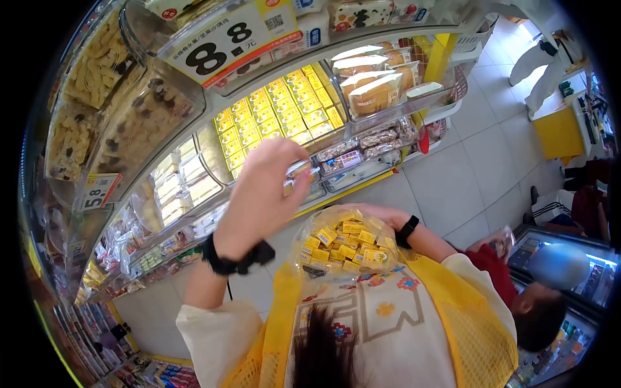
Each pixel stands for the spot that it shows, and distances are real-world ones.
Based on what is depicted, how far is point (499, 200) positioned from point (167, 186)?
216.7 centimetres

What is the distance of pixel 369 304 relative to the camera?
222 mm

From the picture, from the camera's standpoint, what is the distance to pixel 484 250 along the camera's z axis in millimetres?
526

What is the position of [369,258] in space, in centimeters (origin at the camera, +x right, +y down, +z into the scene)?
(7.2, 8.2, 28.3)

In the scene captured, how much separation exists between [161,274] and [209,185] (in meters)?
1.10

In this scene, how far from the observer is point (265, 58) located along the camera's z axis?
13.6cm

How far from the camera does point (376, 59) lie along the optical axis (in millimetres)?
247

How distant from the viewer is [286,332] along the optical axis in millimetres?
209

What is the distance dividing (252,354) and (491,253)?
0.81m

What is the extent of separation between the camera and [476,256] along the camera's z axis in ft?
1.68

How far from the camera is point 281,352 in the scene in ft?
0.60

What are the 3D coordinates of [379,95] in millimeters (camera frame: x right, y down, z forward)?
(87, -160, 257)

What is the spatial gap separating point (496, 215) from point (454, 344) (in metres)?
1.82

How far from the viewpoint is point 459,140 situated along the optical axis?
4.016ft

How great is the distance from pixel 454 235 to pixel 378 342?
1.54 meters

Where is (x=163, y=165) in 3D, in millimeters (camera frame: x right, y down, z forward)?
(-374, -89, 355)

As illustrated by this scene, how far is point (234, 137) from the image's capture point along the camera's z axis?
0.34m
